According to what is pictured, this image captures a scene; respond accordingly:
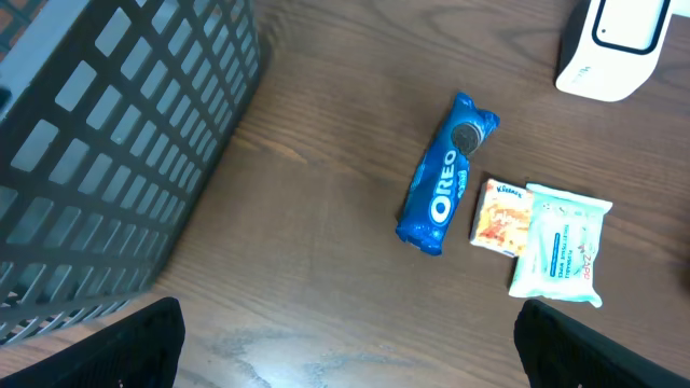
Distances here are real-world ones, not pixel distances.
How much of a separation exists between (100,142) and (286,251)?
220mm

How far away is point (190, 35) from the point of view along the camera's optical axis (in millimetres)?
255

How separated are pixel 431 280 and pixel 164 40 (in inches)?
12.93

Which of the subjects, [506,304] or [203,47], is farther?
[506,304]

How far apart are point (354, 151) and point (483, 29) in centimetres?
24.9

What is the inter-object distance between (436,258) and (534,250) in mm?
99

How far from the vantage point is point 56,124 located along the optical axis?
0.566 feet

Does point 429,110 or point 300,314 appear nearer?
point 300,314

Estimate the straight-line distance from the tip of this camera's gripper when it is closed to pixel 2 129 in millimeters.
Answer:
165

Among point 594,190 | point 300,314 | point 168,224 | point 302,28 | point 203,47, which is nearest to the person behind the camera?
point 203,47

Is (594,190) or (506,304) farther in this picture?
(594,190)

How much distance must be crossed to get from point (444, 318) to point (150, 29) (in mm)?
362

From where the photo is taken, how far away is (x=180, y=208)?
0.359 metres

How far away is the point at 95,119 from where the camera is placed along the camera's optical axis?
0.648 ft

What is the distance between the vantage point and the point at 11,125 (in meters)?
0.149

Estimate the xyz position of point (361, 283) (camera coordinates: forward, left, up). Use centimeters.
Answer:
(38.2, -1.5, -9.8)

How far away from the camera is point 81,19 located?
0.162 m

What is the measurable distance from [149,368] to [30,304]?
0.605ft

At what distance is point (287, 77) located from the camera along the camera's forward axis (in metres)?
0.448

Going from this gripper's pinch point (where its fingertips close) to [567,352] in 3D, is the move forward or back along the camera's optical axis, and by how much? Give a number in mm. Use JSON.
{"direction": "back", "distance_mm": 21}

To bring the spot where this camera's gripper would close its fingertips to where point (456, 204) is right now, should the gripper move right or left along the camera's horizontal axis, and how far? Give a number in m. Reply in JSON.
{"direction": "right", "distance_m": 0.119}

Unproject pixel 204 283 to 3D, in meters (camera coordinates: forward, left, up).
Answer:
(0.381, 0.157, -0.098)

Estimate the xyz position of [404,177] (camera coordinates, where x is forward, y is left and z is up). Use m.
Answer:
(0.414, -0.067, 0.020)

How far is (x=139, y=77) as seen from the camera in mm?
220

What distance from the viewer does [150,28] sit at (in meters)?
0.212

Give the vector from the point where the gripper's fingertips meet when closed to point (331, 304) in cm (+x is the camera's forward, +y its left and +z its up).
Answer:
(28.1, 1.6, -8.5)

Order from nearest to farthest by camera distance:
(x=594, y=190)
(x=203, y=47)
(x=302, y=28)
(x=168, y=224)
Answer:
1. (x=203, y=47)
2. (x=168, y=224)
3. (x=594, y=190)
4. (x=302, y=28)
